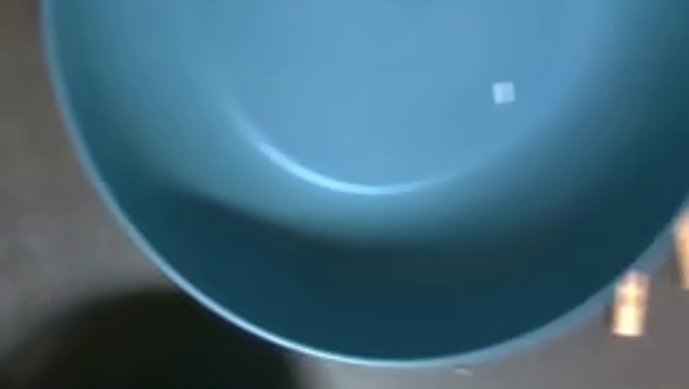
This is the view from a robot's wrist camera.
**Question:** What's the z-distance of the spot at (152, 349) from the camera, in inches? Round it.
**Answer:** 10 inches

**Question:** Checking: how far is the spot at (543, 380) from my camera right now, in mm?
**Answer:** 303 millimeters

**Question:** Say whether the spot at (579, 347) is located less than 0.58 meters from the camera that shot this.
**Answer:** yes

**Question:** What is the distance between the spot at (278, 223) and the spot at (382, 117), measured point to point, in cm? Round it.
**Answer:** 5 centimeters

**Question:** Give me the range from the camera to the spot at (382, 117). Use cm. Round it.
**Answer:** 27 centimeters

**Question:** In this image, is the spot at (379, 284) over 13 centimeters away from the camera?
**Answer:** yes

